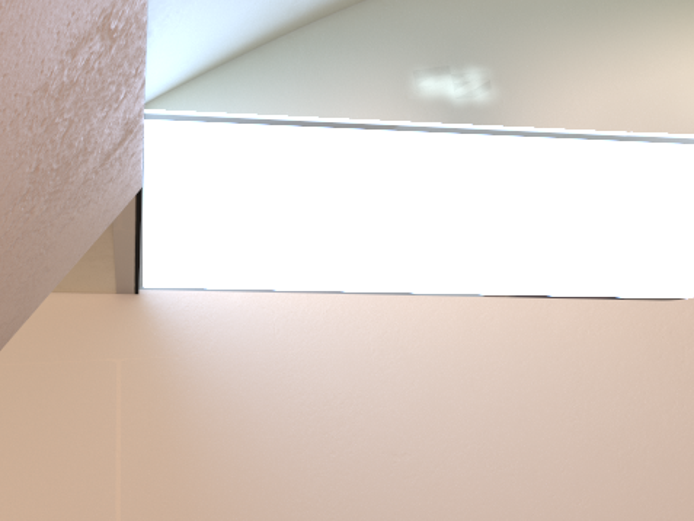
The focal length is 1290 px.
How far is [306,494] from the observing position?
403 cm

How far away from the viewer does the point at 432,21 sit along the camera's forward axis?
4544 mm

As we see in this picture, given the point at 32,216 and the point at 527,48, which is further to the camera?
the point at 527,48

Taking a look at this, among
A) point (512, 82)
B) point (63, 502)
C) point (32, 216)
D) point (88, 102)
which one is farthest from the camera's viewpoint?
point (512, 82)

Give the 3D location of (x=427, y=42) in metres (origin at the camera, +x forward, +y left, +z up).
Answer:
(4.52, -0.27, 0.73)

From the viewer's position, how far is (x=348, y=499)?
4.04 metres

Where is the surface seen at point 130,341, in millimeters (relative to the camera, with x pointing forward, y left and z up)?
(4057, 678, -254)

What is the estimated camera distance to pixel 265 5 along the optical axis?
4.08 meters

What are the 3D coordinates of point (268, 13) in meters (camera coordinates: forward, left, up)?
(4.17, 0.24, 0.76)

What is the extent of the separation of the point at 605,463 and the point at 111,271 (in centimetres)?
172

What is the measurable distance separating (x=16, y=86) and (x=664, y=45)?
156 inches

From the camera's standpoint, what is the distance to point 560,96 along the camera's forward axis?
454 cm

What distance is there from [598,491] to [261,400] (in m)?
1.15

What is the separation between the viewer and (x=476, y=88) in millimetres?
4496

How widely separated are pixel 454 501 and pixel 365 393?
451 mm

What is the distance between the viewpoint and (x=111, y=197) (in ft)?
5.11

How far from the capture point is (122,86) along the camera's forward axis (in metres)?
1.26

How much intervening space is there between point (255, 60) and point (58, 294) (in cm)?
102

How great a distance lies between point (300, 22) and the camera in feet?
14.5

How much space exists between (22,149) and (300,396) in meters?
3.04

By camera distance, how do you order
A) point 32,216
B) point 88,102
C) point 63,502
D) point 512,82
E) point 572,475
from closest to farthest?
1. point 88,102
2. point 32,216
3. point 63,502
4. point 572,475
5. point 512,82

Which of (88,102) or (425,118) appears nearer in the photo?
(88,102)

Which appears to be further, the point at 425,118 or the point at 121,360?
the point at 425,118
